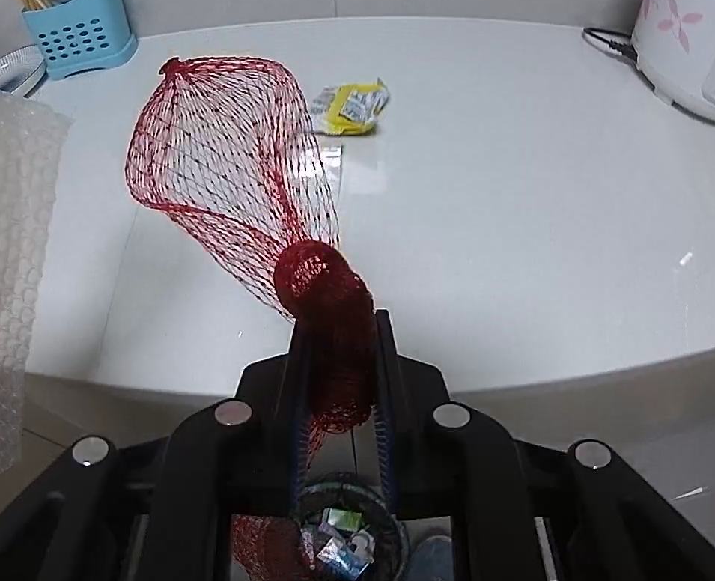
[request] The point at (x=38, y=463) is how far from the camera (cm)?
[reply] Close to 51.5 centimetres.
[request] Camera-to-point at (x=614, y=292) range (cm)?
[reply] I'd say 36.9 centimetres.
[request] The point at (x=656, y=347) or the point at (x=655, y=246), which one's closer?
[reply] That would be the point at (x=656, y=347).
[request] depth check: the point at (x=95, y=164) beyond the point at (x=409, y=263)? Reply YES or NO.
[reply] YES
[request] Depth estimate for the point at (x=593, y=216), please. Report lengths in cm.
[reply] I'd say 41.0 centimetres.
